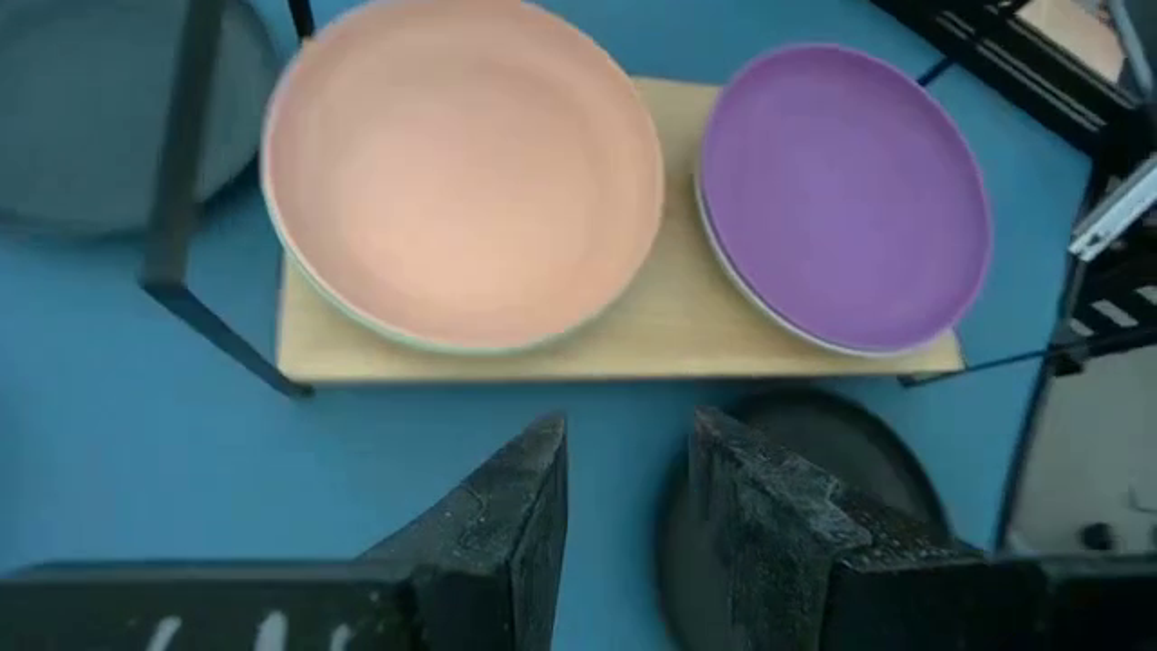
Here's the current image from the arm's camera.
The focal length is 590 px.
The pale pink plate at x=463, y=156 is at a depth of 324 millimetres.
The width of the purple plate at x=845, y=216 is 194 millimetres.
In this image, the depth of the purple plate at x=845, y=216 is roughly 374 millimetres.
